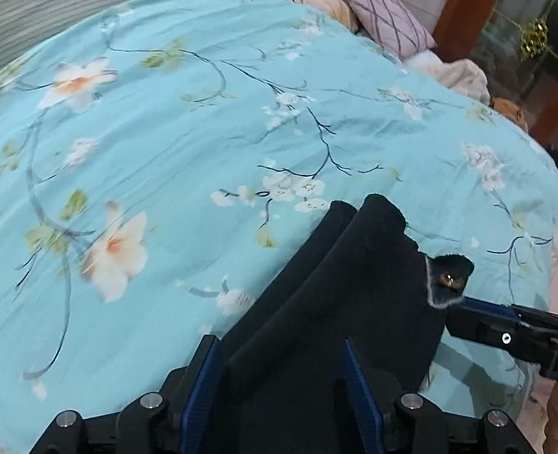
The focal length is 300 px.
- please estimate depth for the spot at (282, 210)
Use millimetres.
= 228
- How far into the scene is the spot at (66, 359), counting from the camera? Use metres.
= 0.15
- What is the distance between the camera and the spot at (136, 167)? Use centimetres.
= 23
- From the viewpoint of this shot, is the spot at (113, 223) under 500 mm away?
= yes
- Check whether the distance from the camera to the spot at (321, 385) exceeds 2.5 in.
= yes
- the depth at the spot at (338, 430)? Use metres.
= 0.13
